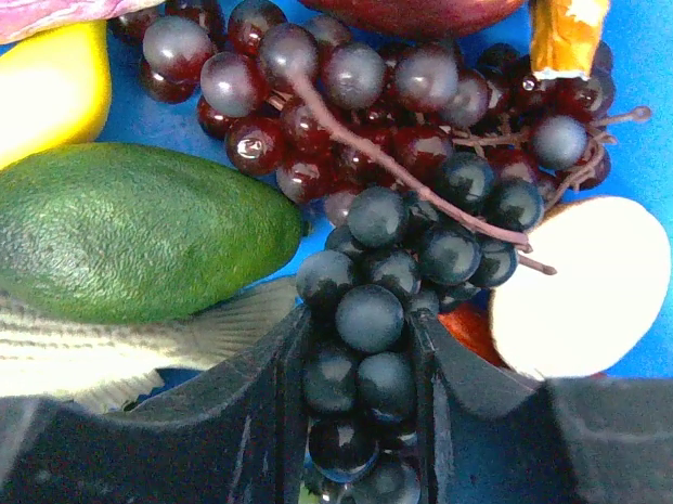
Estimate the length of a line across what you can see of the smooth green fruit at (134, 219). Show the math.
True size ≈ 5.4 cm
Endpoints: (134, 144), (134, 322)
Apparent size = 322 - 144 = 178 px
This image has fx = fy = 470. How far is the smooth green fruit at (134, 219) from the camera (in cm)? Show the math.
Depth = focal length * true size / apparent size = 470 * 5.4 / 178 = 14.3 cm
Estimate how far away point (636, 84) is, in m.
0.18
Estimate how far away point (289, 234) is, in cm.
16.8
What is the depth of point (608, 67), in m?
0.18
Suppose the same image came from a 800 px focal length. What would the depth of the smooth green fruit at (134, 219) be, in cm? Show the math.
Depth = focal length * true size / apparent size = 800 * 5.4 / 178 = 24.3 cm
